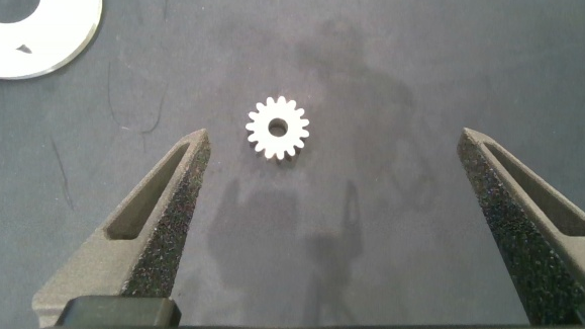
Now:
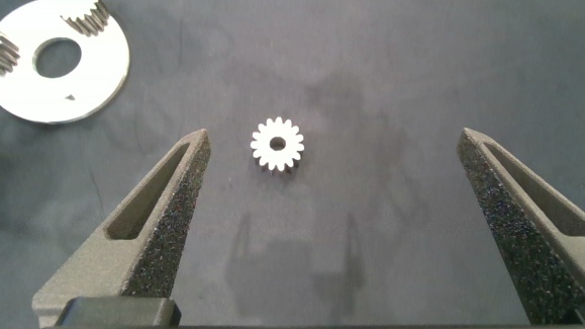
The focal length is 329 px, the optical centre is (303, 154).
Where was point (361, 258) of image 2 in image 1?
[362, 261]
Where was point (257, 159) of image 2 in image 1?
[252, 143]
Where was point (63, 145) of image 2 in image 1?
[18, 107]
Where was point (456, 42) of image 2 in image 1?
[494, 17]
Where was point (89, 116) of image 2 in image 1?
[50, 73]
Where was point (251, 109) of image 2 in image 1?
[248, 80]
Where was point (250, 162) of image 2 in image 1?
[243, 144]
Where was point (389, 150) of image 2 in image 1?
[405, 141]
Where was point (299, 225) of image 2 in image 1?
[296, 220]
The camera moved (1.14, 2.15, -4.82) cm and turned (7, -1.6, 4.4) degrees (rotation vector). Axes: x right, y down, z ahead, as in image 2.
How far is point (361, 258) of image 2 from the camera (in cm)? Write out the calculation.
Same point in image 1: (362, 261)
Lens distortion: small
Corrected for the turn = (362, 261) rotated by (-7, 1.6, -4.4) degrees = (385, 303)
Parallax in y = 303 - 258 = 45 px
Pixels from centre = 303 - 154 = 149 px
Depth = (focal length * move down - pixels from centre * move ahead) / parallax = (329 * 2.15 - 149 * (-4.82)) / 45 = (707.35 - (-718.18)) / 45 = 1425.53 / 45 = 31.7 cm
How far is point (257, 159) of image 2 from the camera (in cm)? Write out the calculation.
Same point in image 1: (252, 143)
Lens distortion: small
Corrected for the turn = (252, 143) rotated by (-7, 1.6, -4.4) degrees = (262, 187)
Parallax in y = 187 - 159 = 28 px
Pixels from centre = 187 - 154 = 33 px
Depth = (focal length * move down - pixels from centre * move ahead) / parallax = (329 * 2.15 - 33 * (-4.82)) / 28 = (707.35 - (-159.06)) / 28 = 866.41 / 28 = 30.9 cm
